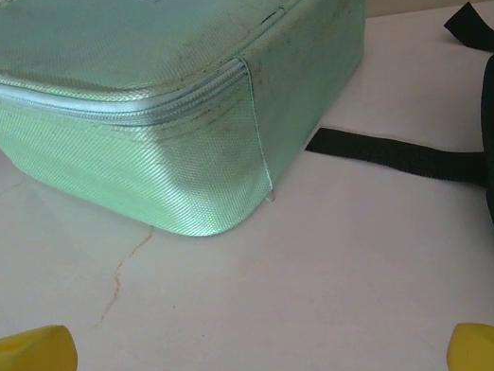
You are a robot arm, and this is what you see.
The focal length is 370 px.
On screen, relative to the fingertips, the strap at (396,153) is higher.
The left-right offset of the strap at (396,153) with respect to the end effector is 3.3 inches right.
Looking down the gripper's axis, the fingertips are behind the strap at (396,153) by 6.0 inches.
